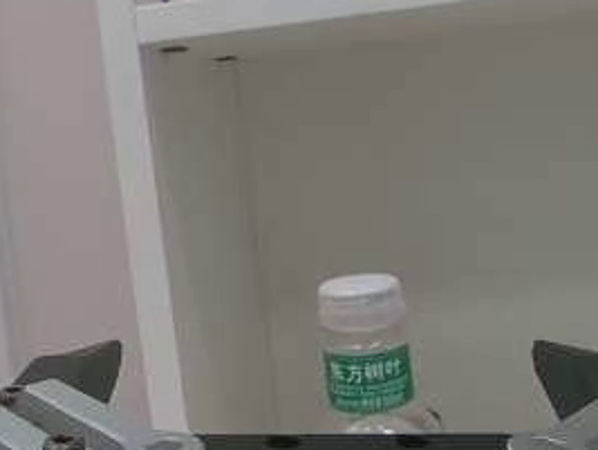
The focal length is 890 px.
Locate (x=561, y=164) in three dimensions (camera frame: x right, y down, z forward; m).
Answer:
(0.188, -0.044, 0.636)

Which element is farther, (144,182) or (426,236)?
(426,236)

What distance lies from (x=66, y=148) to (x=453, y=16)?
342 mm

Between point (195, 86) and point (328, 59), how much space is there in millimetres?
150

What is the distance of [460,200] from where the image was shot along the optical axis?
648 millimetres

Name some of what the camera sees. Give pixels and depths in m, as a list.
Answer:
- small bottle (368, 357): 0.411 m

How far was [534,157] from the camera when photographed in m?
0.637

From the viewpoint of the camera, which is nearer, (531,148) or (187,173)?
(187,173)

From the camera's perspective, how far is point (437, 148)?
0.644m

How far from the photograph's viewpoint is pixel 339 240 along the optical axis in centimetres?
66.3

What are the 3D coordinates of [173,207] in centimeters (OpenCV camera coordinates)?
(-6.4, -1.0, 45.0)

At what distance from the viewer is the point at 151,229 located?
42.7 cm

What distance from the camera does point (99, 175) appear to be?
0.683 meters

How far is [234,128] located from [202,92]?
0.086 m

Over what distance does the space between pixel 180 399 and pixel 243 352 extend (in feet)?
0.491

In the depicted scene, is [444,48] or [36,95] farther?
[36,95]

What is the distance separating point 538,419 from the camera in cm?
66.2

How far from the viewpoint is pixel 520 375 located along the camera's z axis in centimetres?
66.1
